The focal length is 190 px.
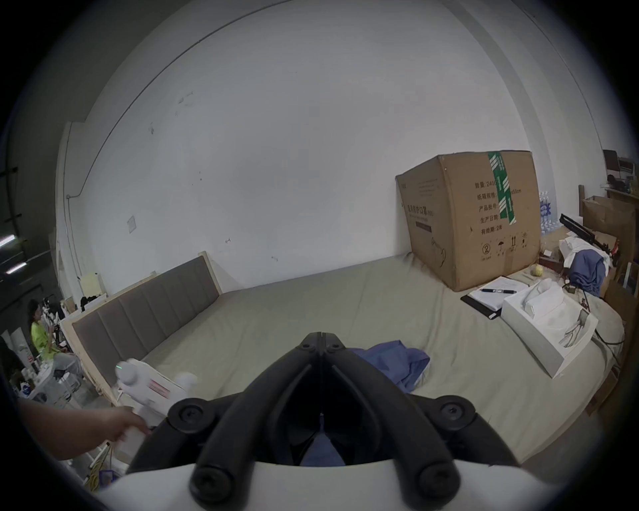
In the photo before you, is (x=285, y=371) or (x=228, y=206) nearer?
(x=285, y=371)

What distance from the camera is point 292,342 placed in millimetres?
601

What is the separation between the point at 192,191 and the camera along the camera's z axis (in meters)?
1.260

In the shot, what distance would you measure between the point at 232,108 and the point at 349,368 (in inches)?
65.13

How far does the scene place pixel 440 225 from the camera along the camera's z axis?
0.627m

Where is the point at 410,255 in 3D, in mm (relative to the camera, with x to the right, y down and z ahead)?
(567, -6, 1095)

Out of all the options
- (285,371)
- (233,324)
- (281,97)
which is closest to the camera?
(285,371)

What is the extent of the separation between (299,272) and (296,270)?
25 mm

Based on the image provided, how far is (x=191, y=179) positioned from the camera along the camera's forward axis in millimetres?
1236

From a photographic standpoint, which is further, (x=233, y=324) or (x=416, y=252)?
(x=416, y=252)

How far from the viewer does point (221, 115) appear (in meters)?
1.066

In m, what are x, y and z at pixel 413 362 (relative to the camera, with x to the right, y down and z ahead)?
(0.223, 0.251, 0.364)

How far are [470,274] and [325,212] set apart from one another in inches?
34.78

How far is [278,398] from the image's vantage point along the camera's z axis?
55mm

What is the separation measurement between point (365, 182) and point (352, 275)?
22.52 inches

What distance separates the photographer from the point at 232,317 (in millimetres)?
916

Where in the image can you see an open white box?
(548, 322)

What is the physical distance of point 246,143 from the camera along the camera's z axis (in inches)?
43.85
